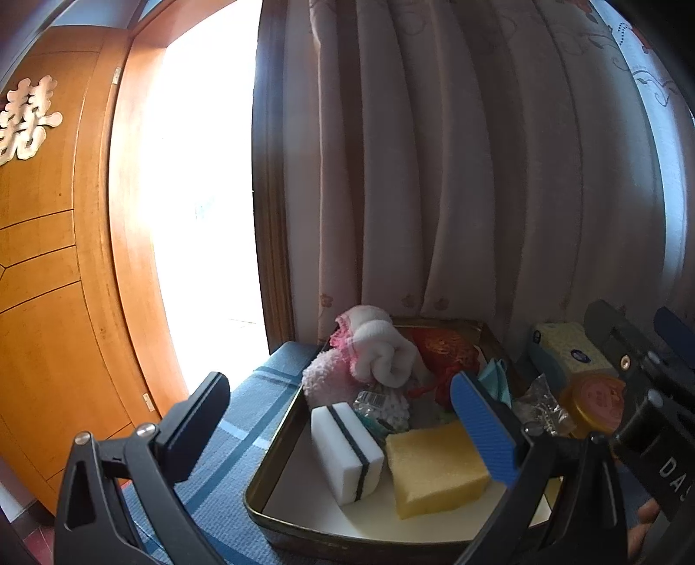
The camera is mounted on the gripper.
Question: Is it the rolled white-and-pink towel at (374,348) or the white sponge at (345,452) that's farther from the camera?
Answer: rolled white-and-pink towel

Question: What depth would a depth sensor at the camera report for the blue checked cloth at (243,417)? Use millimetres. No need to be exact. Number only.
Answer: 252

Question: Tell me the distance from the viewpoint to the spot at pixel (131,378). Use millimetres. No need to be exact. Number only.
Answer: 772

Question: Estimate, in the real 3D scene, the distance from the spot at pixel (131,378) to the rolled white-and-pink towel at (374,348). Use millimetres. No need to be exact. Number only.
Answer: 1042

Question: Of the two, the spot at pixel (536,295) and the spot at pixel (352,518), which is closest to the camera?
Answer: spot at pixel (352,518)

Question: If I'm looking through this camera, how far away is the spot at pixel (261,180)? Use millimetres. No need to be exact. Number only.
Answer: 393

